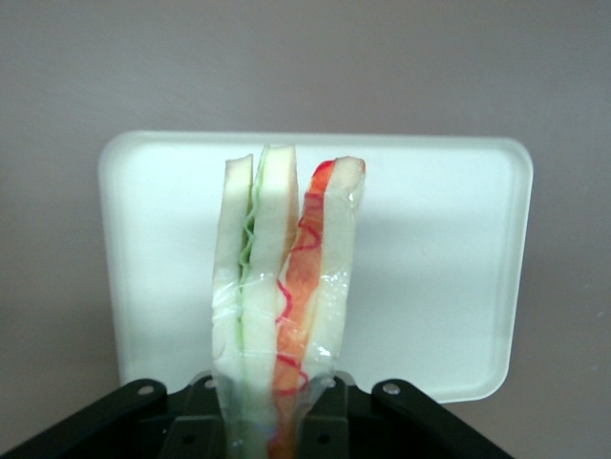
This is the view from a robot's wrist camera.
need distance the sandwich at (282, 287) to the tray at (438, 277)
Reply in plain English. The vector from the sandwich at (282, 287) to the tray at (438, 277) has a length of 28.9 centimeters.
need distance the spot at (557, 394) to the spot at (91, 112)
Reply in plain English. The vector from the spot at (557, 394) to the spot at (91, 112) has a length of 53.8 centimeters.
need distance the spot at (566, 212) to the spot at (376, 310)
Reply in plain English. The vector from the spot at (566, 212) to the spot at (376, 310) has a length of 21.6 centimeters.
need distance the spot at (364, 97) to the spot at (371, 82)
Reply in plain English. The vector from the spot at (364, 97) to the spot at (371, 82) has a length of 1.4 centimeters.
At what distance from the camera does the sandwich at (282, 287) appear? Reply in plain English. Along the camera's viewing axis, the sandwich at (282, 287) is 10.7 centimeters out.
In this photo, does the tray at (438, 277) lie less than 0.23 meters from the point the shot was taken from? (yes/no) No.
